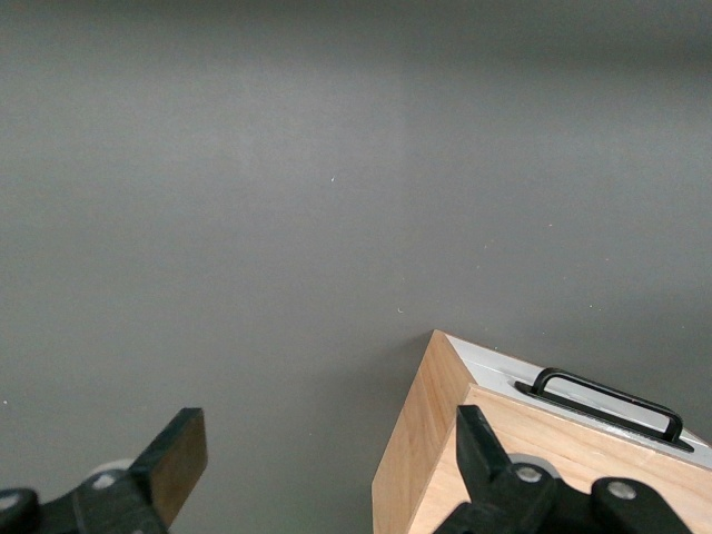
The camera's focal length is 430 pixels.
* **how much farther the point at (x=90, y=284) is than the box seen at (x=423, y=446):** 5 inches
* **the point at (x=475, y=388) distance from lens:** 16 inches
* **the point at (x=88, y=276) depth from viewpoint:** 24 inches
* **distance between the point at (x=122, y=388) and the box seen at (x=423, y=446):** 17 inches
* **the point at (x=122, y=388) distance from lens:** 25 inches
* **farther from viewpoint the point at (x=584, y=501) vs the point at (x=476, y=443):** The point at (x=476, y=443)
